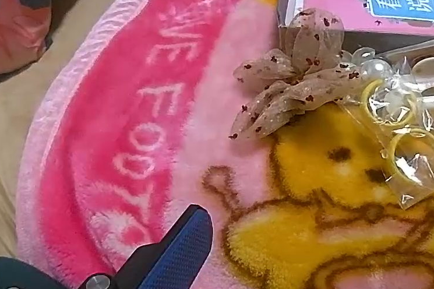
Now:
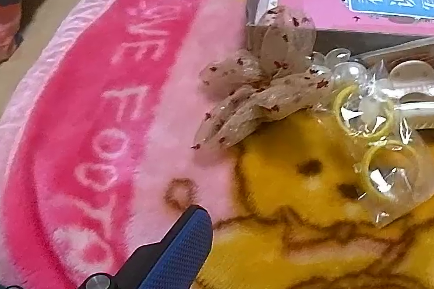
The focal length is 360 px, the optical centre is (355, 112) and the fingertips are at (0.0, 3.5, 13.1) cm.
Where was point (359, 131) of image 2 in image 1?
[385, 120]
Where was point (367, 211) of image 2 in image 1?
[393, 193]
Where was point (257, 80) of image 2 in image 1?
[290, 76]
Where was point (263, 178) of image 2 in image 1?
[297, 164]
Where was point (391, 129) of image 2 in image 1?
[414, 118]
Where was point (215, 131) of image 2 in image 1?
[251, 122]
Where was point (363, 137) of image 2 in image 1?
[389, 125]
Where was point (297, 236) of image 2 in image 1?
[329, 217]
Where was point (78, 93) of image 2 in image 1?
[113, 90]
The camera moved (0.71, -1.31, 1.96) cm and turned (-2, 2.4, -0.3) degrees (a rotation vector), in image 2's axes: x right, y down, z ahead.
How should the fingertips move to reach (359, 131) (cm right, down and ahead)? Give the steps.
In image 1: (385, 120)
Lens distortion: small
Without the rotation = (385, 120) rotated by (2, -2.4, 0.3) degrees = (370, 108)
Disparity in y = 108 - 131 = -23 px
Pixels from centre = 108 - 112 = -4 px
Depth = (focal length * move down - pixels from centre * move ahead) / disparity = (360 * (-1.31) - (-4) * 1.96) / (-23) = (-471.6 - (-7.84)) / (-23) = -463.76 / (-23) = 20.2 cm
Right of the camera = (x - centre x) * depth / focal length = (359 - 355) * 20.2 / 360 = 0.2 cm
Down from the camera = (y - centre y) * depth / focal length = (131 - 112) * 20.2 / 360 = 1.1 cm
From the fingertips = (right, down, depth) - fingertips = (0.2, 1.1, 20.2) - (0.0, 3.5, 13.1) = (0.2, -2.4, 7.1) cm
Between the fingers? no
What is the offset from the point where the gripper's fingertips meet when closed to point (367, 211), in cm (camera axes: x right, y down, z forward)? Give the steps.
In image 1: (393, 193)
Lens distortion: small
Without the rotation = (393, 193) rotated by (2, -2.4, 0.3) degrees = (377, 180)
Disparity in y = 180 - 211 = -31 px
Pixels from centre = 180 - 112 = 68 px
Depth = (focal length * move down - pixels from centre * move ahead) / disparity = (360 * (-1.31) - 68 * 1.96) / (-31) = (-471.6 - 133.28) / (-31) = -604.88 / (-31) = 19.5 cm
Right of the camera = (x - centre x) * depth / focal length = (367 - 355) * 19.5 / 360 = 0.7 cm
Down from the camera = (y - centre y) * depth / focal length = (211 - 112) * 19.5 / 360 = 5.4 cm
From the fingertips = (right, down, depth) - fingertips = (0.7, 5.4, 19.5) - (0.0, 3.5, 13.1) = (0.7, 1.9, 6.4) cm
Between the fingers? no
